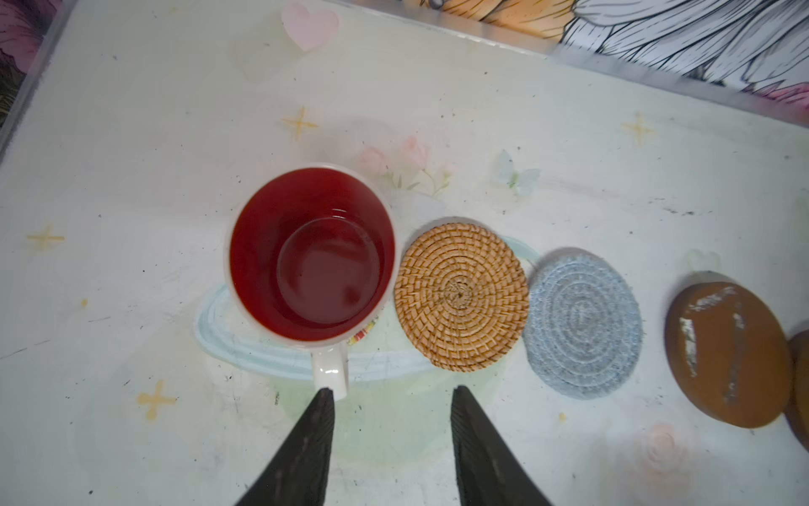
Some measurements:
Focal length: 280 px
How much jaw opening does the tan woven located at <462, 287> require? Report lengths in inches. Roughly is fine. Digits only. 4
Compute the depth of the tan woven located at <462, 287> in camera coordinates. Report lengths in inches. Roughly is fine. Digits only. 9
